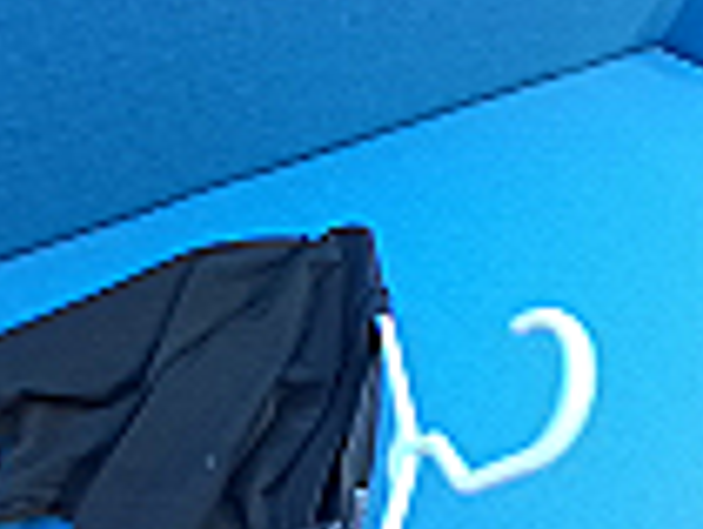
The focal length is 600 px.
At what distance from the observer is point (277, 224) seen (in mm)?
519

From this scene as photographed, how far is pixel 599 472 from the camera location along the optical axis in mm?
423

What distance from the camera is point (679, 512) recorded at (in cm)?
41.7

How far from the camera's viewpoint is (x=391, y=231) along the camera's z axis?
532 millimetres

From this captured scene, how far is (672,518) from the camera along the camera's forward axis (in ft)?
1.354

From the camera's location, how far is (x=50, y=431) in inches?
14.64

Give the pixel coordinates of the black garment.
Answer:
(177,418)

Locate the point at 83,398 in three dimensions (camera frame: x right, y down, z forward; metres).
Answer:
(-0.163, 0.083, 0.382)

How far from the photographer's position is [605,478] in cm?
42.1

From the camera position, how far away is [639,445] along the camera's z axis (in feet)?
1.452
